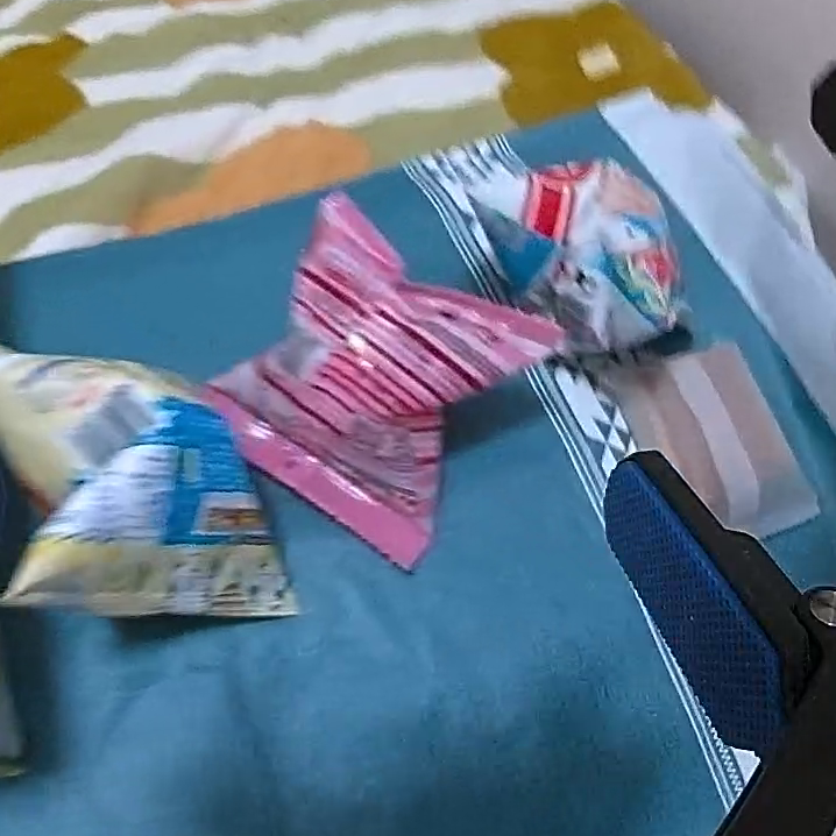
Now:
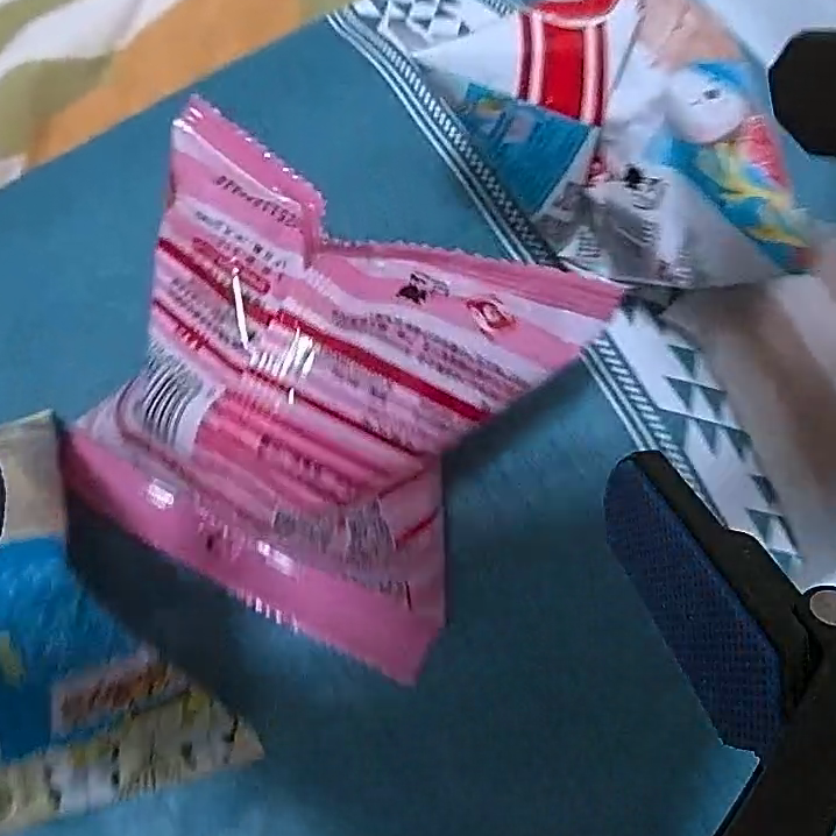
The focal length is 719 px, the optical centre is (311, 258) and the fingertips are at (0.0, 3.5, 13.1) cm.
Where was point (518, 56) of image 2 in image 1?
[522, 200]
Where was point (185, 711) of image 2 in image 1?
[262, 559]
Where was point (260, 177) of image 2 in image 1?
[369, 242]
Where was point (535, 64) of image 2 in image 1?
[532, 205]
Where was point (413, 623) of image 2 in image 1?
[416, 526]
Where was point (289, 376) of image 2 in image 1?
[375, 348]
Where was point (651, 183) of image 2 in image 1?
[591, 282]
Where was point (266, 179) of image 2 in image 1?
[372, 244]
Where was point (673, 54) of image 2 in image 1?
[614, 209]
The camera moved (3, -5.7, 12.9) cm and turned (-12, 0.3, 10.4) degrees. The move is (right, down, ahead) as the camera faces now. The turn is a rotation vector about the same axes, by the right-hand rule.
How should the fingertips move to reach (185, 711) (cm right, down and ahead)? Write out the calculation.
Same point in image 1: (262, 559)
Lens distortion: too large to triangulate
Estimated depth: about 15.8 cm
Right of the camera: about -3.3 cm
Down from the camera: about 11.8 cm
From the fingertips = (right, down, depth) - fingertips = (-3.3, 11.8, 15.8) - (0.0, 3.5, 13.1) = (-3.3, 8.3, 2.7) cm
Between the fingers? no
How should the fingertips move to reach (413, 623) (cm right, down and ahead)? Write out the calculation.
Same point in image 1: (416, 526)
Lens distortion: large, but it has little effect on this depth
With the camera's turn undone = (416, 526) rotated by (12, -0.3, -10.4) degrees = (438, 344)
Disparity in y = 344 - 623 = -279 px
Pixels from centre = 344 - 258 = 86 px
Depth = (focal length * move down - pixels from centre * move ahead) / disparity = (719 * (-5.7) - 86 * 12.9) / (-279) = (-4098.3 - 1109.4) / (-279) = -5207.7 / (-279) = 18.7 cm
Right of the camera: about 3.0 cm
Down from the camera: about 10.5 cm
From the fingertips = (right, down, depth) - fingertips = (3.0, 10.5, 18.7) - (0.0, 3.5, 13.1) = (3.0, 7.0, 5.6) cm
Between the fingers? no
